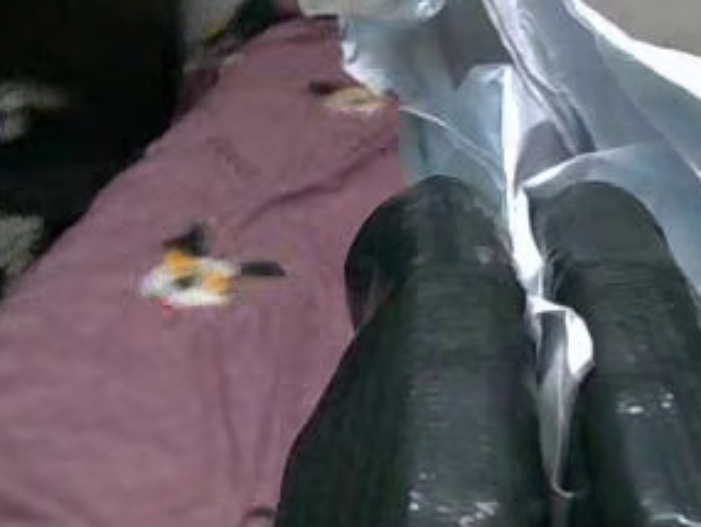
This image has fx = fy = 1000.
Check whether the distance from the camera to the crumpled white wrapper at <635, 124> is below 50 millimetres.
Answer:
No
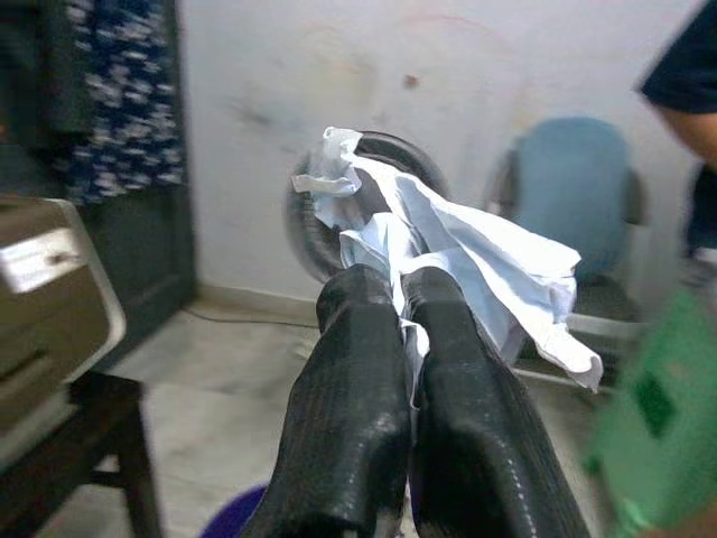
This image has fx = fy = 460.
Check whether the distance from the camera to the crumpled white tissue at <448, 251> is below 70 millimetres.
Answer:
No
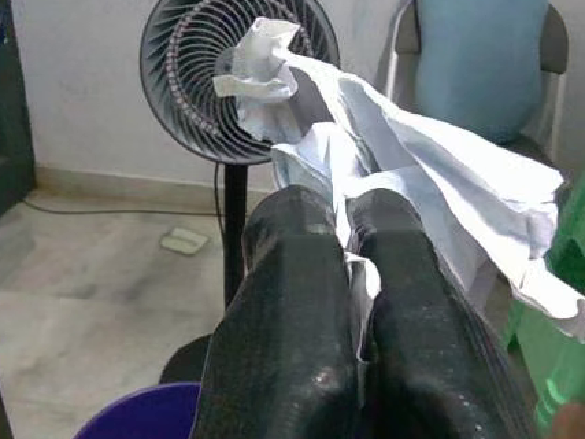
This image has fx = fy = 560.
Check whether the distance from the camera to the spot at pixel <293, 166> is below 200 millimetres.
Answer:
Yes
